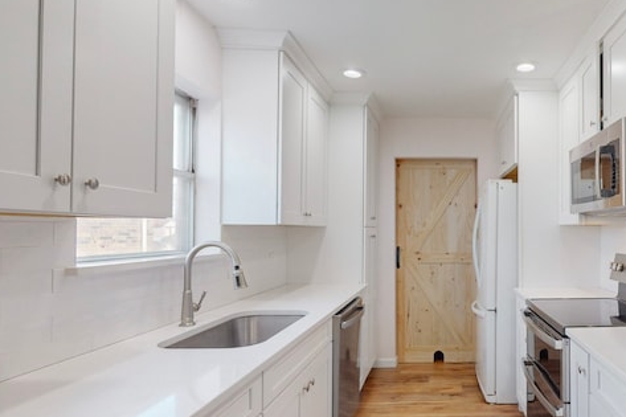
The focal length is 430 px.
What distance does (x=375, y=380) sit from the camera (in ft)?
11.8

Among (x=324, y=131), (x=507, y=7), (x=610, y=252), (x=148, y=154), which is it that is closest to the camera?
(x=148, y=154)

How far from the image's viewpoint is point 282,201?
2.45m

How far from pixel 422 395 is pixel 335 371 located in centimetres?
137

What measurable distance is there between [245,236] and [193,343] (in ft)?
3.27

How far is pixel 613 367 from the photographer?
1.27 m

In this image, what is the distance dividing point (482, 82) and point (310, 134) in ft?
4.24

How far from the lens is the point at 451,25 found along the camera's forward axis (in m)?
2.25

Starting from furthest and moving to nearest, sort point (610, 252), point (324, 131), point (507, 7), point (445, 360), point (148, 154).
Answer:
point (445, 360), point (324, 131), point (610, 252), point (507, 7), point (148, 154)

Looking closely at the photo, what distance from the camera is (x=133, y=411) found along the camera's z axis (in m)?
0.94

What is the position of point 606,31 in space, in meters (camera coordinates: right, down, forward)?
(1.44, -0.86, 2.11)

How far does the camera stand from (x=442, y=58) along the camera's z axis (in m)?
2.68

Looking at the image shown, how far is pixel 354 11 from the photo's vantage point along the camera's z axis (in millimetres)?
2130

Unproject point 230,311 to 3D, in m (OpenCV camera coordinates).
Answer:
(-0.41, 0.52, 2.14)

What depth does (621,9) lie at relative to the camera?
1.94 metres

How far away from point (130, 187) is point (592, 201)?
6.81 ft

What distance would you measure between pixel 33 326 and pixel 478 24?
7.56 feet

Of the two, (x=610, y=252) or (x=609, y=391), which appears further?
(x=610, y=252)

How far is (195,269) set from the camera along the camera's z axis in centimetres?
206

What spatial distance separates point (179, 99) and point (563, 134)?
246cm

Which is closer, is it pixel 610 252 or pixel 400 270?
pixel 610 252

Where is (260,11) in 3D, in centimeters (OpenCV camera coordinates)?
(-25, -95, 215)

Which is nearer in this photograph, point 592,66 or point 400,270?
point 592,66
